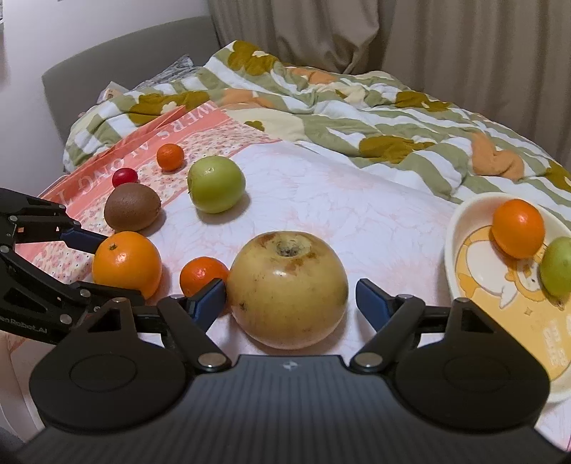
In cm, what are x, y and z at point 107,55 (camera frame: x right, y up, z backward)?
(-86.6, 78.5, -86.8)

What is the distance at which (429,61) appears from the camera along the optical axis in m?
0.98

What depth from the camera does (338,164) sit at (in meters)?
0.31

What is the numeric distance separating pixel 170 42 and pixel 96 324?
5.213 feet

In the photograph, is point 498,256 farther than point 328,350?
Yes

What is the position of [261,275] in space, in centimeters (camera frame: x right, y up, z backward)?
(-1.4, -2.8, -13.1)

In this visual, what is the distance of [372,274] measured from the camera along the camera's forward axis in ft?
0.63

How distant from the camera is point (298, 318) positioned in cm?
12.6

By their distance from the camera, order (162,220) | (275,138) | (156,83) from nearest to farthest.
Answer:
(162,220)
(275,138)
(156,83)

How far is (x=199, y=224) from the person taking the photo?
0.792 feet

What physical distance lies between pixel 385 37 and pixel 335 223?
4.018ft

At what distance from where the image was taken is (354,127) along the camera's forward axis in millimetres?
721

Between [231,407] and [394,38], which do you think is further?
[394,38]

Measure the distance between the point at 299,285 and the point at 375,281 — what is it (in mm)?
86

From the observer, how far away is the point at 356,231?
224 mm

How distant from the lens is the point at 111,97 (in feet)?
2.87

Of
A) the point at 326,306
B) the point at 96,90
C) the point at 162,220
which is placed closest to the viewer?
the point at 326,306

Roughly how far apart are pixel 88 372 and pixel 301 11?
1464 millimetres

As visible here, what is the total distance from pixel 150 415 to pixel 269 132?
2.426 ft

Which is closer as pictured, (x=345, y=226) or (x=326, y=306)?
(x=326, y=306)

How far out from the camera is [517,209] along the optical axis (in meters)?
0.17

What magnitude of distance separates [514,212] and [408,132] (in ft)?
2.04

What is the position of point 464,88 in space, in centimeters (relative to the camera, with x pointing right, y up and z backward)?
(83.2, 62.1, -94.2)
